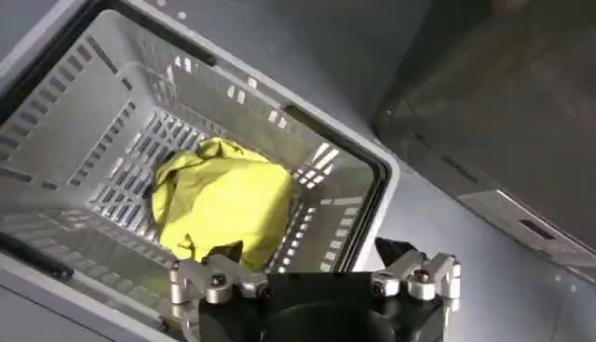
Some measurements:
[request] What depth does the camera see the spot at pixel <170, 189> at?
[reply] The z-distance from the camera to the spot at pixel <170, 189> is 44 centimeters.
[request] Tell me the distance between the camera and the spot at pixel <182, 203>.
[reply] The spot at pixel <182, 203> is at a depth of 41 centimeters.
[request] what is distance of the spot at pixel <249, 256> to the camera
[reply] The distance from the camera to the spot at pixel <249, 256> is 44 centimeters.
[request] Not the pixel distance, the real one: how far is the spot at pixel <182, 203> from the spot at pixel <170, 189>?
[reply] The segment joining the spot at pixel <182, 203> and the spot at pixel <170, 189> has a length of 4 centimeters.
